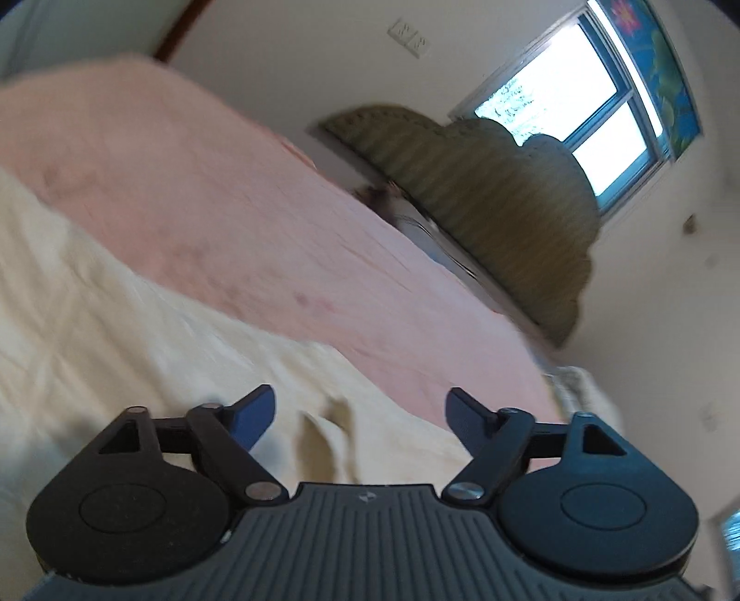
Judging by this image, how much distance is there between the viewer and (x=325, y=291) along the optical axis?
1.214ft

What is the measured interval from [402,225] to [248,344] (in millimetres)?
967

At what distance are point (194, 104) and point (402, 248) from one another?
476 millimetres

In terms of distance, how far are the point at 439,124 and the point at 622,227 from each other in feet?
4.564

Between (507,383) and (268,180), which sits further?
(507,383)

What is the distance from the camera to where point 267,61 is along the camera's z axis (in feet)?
3.385

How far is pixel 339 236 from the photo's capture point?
496 mm

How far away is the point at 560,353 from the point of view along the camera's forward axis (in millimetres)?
2302

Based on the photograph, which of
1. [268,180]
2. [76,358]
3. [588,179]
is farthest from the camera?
[588,179]

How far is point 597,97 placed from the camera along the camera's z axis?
122.6 centimetres

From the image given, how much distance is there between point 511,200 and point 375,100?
2.581ft

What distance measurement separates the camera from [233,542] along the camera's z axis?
4.7cm

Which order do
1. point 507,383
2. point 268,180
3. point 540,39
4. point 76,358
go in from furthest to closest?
point 540,39, point 507,383, point 268,180, point 76,358

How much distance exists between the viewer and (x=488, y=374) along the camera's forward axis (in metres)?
0.583

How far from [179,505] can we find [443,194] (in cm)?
153.4

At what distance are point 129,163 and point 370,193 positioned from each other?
1141mm

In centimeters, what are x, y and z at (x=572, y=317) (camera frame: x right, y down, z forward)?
(143.5, 4.3, 207.9)

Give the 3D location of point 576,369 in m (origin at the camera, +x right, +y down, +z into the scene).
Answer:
(0.785, 0.216, 1.101)

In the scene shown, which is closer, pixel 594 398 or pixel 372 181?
pixel 594 398

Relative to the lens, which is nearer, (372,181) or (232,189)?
(232,189)

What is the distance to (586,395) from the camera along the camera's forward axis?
1.024 meters

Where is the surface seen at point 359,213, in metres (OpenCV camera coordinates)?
(-0.010, -0.185, 0.637)

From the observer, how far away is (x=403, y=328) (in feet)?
1.493
